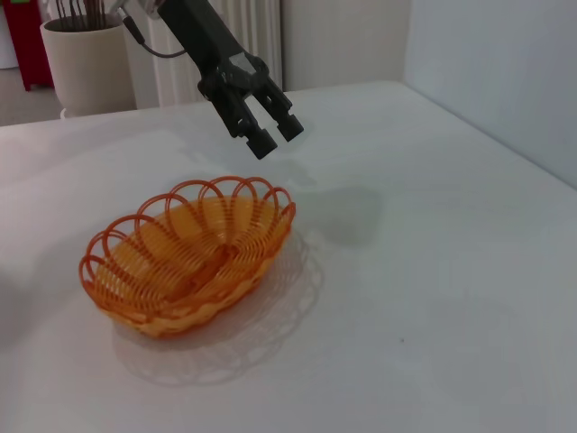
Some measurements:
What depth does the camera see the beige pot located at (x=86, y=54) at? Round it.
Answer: Close to 75 inches.
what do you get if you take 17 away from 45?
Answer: 28
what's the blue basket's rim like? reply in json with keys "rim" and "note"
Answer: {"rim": "a row of open loops", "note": "the basket is orange, not blue"}
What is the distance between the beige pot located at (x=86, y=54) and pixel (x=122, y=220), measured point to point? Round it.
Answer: My estimate is 65 inches.
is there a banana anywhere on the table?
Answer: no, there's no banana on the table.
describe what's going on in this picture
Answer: a woven basket with a looped rim sits on a shiny white surface, with a black robot gripper reaching in above it. behind them there's a big pale pot with thin dark sticks in it, and something red in the top left corner.
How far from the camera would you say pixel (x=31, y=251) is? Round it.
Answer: Around 18 inches.
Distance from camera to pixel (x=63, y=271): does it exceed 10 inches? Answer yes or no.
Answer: Yes
